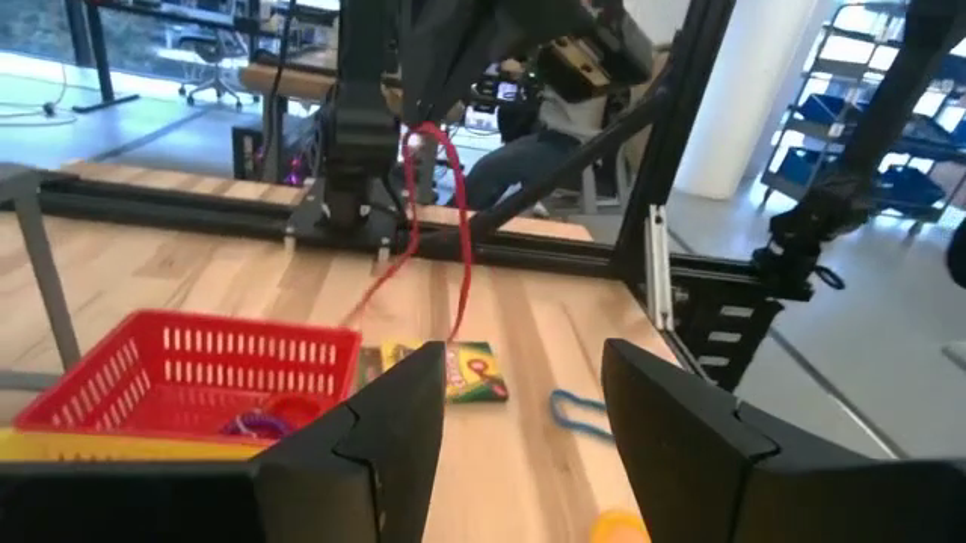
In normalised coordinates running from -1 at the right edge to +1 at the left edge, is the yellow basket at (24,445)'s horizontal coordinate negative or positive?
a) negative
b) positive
b) positive
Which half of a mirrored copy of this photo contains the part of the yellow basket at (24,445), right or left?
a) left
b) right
b) right
